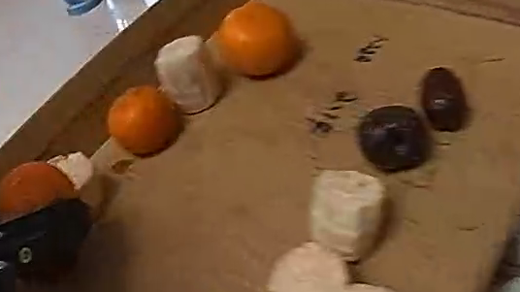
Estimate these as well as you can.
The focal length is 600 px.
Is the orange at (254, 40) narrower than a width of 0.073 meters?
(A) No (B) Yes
B
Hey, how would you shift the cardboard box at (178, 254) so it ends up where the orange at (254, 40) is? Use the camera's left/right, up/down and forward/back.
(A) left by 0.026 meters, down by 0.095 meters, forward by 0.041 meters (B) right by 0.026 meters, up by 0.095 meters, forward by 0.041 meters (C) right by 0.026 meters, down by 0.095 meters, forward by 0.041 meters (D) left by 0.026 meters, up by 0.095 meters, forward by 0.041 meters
B
